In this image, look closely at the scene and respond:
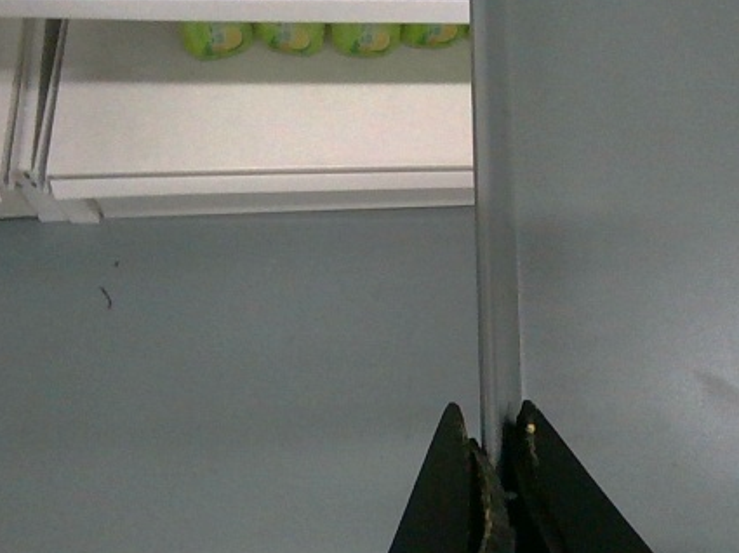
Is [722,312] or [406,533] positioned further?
[722,312]

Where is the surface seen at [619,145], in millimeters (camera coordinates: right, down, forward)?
(41, -22, 113)

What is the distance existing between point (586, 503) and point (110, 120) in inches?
38.37

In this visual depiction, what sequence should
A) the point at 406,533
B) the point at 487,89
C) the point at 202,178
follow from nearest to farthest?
the point at 406,533, the point at 487,89, the point at 202,178

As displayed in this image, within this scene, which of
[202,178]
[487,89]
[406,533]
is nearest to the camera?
[406,533]

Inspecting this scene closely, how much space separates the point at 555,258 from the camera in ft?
0.343

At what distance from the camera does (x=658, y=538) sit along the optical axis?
9.7cm

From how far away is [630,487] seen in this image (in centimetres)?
10.1

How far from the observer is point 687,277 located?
0.363 ft

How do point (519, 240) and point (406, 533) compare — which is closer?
point (406, 533)

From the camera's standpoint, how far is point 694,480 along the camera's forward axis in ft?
0.337

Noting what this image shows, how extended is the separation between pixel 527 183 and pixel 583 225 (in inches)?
0.47

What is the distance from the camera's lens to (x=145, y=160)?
36.76 inches

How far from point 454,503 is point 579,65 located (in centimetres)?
8.0

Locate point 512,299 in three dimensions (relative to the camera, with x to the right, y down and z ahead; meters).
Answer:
(0.019, 0.003, 0.094)

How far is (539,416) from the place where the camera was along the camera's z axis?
0.291ft

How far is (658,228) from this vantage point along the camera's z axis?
0.362 ft

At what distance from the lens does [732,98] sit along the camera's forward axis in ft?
0.394

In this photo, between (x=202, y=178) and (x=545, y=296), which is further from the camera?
(x=202, y=178)

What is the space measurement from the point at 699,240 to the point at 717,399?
26 mm

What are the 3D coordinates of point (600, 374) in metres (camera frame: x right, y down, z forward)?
(0.036, 0.015, 0.106)

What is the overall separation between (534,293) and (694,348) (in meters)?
0.030
